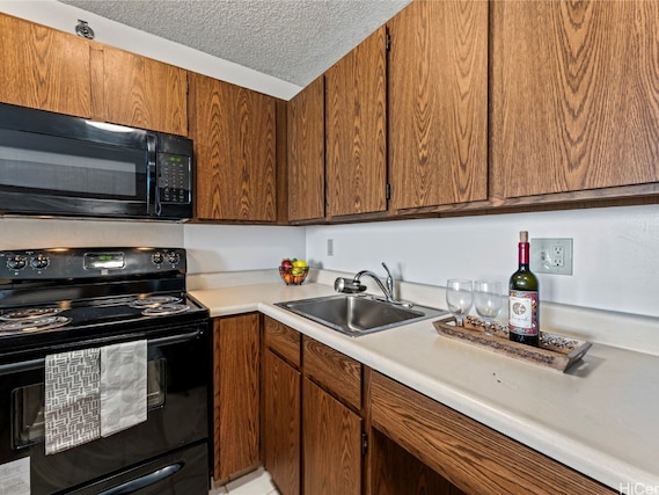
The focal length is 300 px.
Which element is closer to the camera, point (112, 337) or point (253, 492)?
point (112, 337)

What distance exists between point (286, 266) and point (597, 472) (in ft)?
6.19

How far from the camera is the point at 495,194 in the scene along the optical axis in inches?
35.9

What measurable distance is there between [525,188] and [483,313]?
44 cm

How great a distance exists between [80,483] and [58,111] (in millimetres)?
1510

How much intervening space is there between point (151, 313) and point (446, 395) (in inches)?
48.5

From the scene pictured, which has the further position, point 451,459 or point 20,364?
point 20,364

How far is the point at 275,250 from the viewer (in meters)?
2.35

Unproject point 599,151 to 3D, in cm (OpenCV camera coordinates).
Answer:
(66, -23, 70)

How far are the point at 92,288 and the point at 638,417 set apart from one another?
2.08 meters

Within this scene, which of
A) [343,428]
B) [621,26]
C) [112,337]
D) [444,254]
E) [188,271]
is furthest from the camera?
[188,271]

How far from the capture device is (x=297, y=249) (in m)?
2.45

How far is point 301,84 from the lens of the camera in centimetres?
245

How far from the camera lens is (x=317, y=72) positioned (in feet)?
7.42

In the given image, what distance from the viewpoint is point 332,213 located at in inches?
63.7

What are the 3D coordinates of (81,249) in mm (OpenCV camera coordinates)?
(-1275, 11, 1622)

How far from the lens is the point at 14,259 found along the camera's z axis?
148cm

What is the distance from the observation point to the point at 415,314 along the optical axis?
135cm

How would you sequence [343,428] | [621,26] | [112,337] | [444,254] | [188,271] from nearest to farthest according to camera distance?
1. [621,26]
2. [343,428]
3. [112,337]
4. [444,254]
5. [188,271]

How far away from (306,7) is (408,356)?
1787mm

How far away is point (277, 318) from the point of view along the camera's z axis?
1.39 metres

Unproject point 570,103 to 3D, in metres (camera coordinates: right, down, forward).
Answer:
(0.62, -0.37, 0.74)

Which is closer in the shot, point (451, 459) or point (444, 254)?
point (451, 459)
